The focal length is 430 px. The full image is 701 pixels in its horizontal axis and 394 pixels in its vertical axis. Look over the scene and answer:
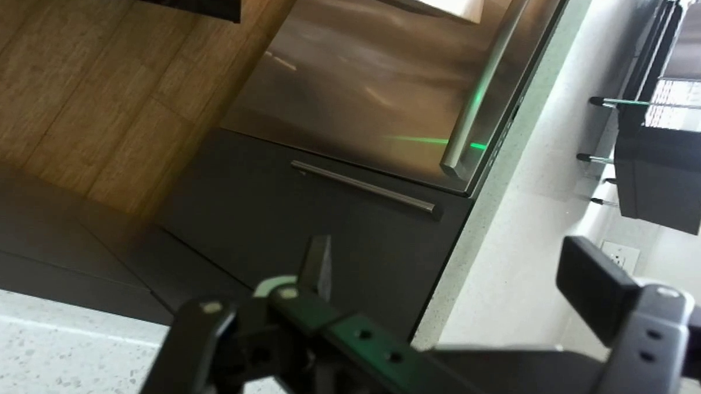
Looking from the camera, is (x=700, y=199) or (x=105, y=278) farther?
(x=700, y=199)

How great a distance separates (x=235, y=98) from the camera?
47.48 inches

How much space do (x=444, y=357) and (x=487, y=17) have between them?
0.729m

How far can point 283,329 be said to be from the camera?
109 millimetres

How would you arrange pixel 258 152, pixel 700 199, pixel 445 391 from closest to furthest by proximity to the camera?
pixel 445 391
pixel 700 199
pixel 258 152

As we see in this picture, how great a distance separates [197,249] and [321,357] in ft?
2.939

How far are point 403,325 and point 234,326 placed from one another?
49.9 centimetres

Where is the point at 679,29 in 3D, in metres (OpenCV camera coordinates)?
(0.520, -0.264, 0.664)

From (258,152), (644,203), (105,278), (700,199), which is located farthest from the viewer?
(258,152)

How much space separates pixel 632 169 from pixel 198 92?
3.301 ft

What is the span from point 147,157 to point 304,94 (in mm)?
455

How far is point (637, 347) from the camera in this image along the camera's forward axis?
85 mm

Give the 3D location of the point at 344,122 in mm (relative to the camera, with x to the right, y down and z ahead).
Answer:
(-12, -143, 827)

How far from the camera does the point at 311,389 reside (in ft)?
0.333

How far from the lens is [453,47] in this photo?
2.399ft

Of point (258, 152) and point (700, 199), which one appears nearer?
point (700, 199)

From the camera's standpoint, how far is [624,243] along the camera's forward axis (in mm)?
1006

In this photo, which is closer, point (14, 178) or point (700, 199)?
point (700, 199)

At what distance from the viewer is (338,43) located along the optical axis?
96.4 centimetres

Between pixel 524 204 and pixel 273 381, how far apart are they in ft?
1.476

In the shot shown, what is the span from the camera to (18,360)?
21.0cm

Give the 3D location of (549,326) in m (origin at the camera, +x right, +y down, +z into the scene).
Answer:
(0.433, 0.283, 0.912)

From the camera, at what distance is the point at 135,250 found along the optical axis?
642 millimetres
